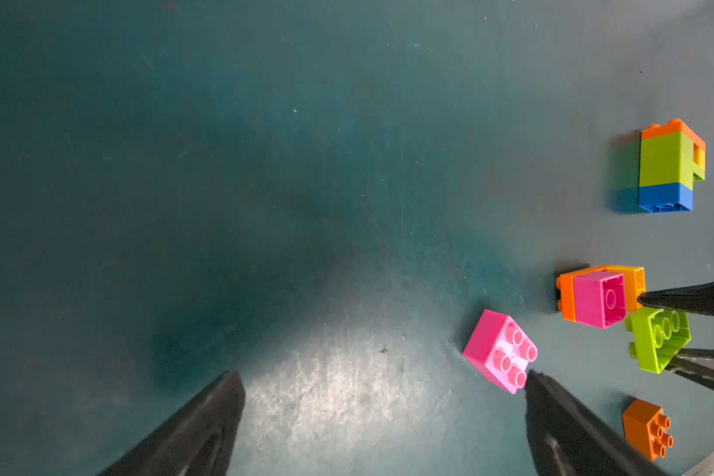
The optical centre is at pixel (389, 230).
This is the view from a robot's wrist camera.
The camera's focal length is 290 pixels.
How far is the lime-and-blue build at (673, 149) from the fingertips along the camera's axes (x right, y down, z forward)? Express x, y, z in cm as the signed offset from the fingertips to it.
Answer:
[26.9, -11.8, 17.7]
